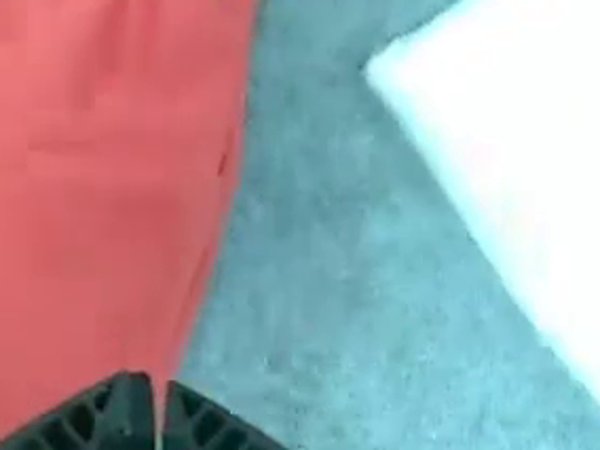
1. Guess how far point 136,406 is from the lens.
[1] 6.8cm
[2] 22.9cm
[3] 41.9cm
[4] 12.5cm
4
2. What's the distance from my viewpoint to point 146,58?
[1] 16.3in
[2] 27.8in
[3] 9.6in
3
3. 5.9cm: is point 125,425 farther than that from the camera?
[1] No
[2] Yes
2
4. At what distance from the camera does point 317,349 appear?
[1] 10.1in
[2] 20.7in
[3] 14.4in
1
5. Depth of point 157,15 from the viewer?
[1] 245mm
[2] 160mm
1
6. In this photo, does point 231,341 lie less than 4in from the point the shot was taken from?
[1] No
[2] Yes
1
